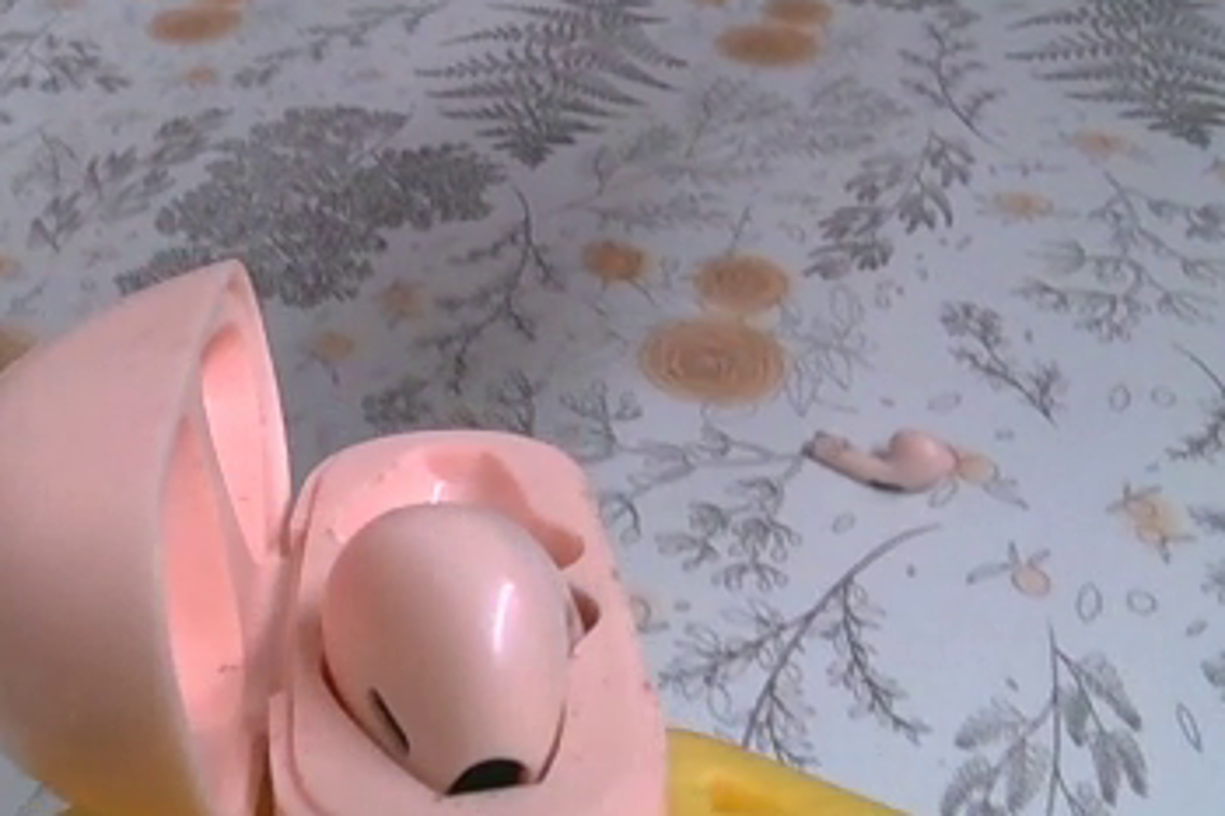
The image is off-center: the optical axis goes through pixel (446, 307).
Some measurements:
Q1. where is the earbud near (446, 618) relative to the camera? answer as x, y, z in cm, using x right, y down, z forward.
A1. (0.0, 1.5, 6.6)

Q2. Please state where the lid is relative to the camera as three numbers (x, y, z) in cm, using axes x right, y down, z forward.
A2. (-1.5, 0.9, 6.1)

